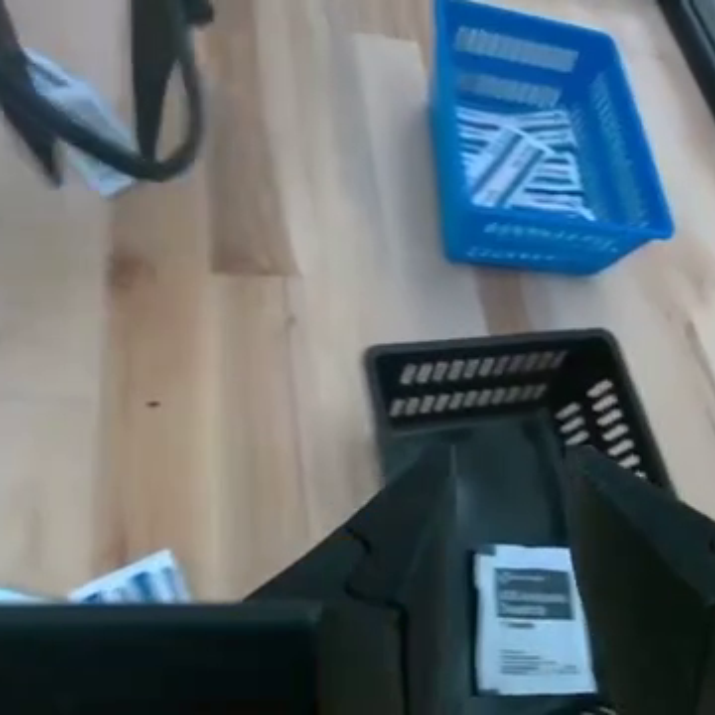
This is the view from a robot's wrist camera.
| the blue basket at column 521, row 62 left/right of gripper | right |
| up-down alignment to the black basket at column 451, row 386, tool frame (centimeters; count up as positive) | -5.0 |
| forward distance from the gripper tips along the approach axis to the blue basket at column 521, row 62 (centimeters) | 32.9 |
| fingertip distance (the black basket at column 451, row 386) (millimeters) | 162 |
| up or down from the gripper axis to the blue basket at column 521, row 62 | up |
